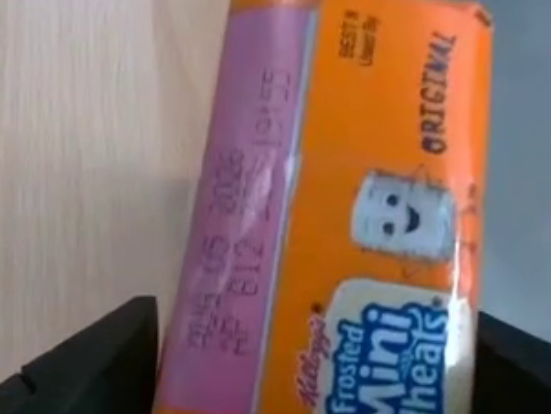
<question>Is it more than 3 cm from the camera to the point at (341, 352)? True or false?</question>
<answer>true</answer>
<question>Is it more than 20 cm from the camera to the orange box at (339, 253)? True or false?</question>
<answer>false</answer>
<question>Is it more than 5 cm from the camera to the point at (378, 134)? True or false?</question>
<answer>true</answer>
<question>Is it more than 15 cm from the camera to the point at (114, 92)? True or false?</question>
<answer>true</answer>
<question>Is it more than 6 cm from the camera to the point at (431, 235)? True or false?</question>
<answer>true</answer>
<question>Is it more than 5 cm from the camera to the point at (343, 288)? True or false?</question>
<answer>true</answer>
